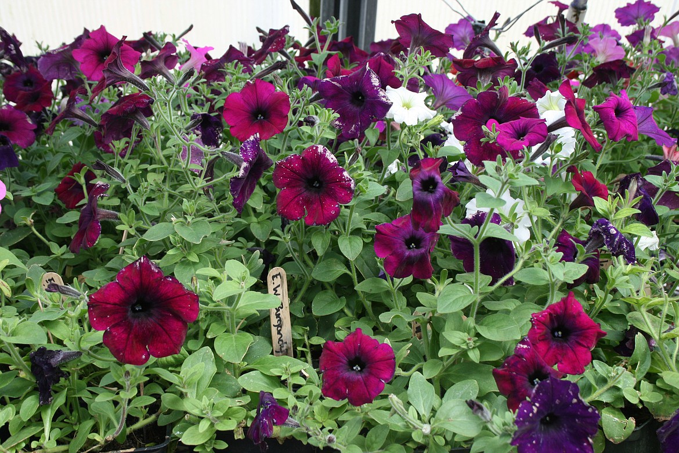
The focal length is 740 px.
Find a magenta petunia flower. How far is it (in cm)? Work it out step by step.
Position in the image: (143, 313)
Edges: (90, 320), (198, 305)
Size in pixels = sqrt((198 - 90)**2 + (320 - 305)**2) = 109 px
Actual size ~ 8.6 cm
Depth = focal length * actual size / size in pixels = 740 * 8.6 / 109 = 58.4 cm
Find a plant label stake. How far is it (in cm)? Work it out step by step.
Position in the image: (280, 313)
Edges: (276, 268), (283, 355)
Size in pixels = sqrt((283 - 276)**2 + (355 - 268)**2) = 87 px
Actual size ~ 8.4 cm
Depth = focal length * actual size / size in pixels = 740 * 8.4 / 87 = 71.4 cm
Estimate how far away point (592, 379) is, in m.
0.660
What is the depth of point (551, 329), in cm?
61.0
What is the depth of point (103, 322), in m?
0.575
